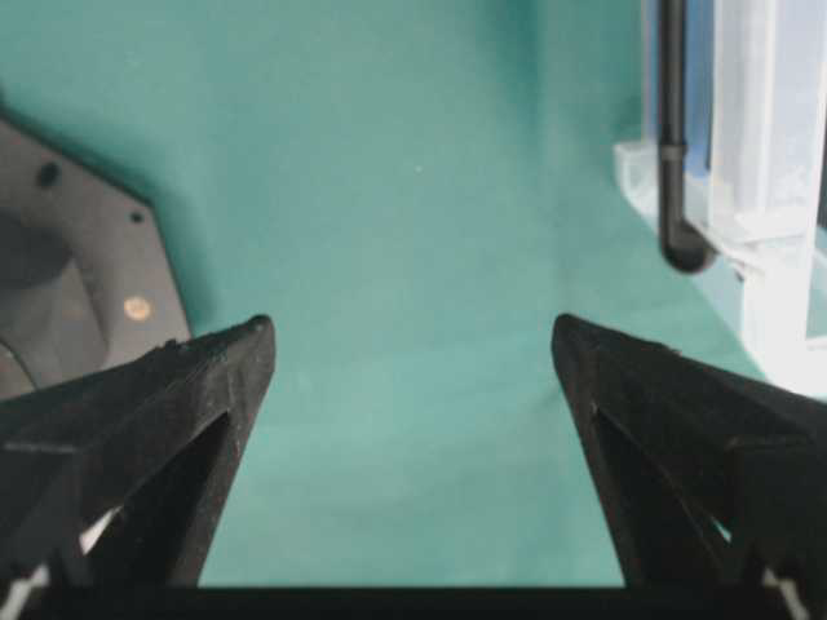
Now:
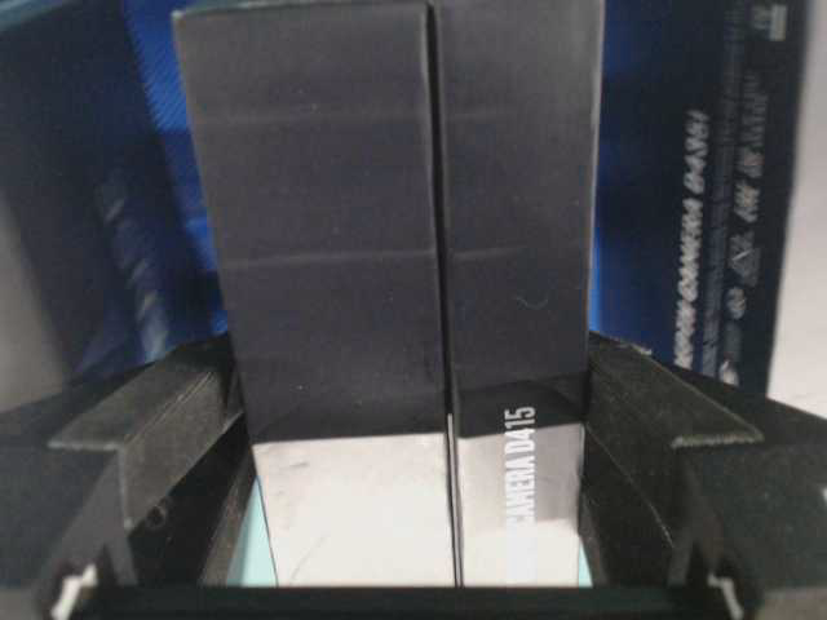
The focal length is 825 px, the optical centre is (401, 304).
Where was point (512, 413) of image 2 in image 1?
out of view
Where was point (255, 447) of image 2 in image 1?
moved
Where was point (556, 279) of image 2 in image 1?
out of view
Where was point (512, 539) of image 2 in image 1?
out of view
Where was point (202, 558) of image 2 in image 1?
on the gripper
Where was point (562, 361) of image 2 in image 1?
moved
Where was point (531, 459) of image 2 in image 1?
out of view
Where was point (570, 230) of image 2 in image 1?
out of view
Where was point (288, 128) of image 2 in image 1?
out of view
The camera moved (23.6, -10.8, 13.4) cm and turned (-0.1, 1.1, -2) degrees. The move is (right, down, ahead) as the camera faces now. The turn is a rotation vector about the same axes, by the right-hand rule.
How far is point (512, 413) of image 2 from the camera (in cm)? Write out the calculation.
Match in image 1: out of view, so can't triangulate
Estimated depth ≈ 12.7 cm
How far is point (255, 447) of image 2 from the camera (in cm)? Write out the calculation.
Match in image 1: it moved, so can't triangulate
Estimated depth ≈ 12.6 cm
